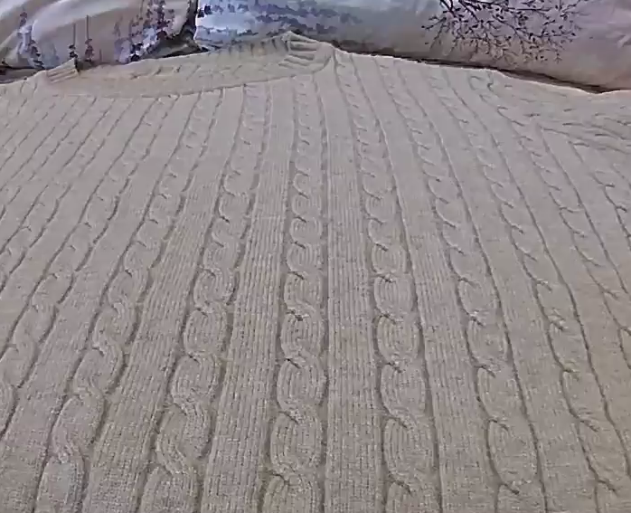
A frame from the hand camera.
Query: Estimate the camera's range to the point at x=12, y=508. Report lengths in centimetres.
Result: It's 10.1 centimetres away.
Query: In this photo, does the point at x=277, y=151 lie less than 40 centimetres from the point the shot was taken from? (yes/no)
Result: yes
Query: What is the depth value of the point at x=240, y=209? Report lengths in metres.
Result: The camera is 0.207 metres from the point at x=240, y=209.
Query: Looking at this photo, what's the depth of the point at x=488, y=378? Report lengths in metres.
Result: Around 0.137 metres.
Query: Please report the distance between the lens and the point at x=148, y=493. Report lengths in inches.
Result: Looks like 4.2 inches.
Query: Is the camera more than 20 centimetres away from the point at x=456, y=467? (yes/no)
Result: no
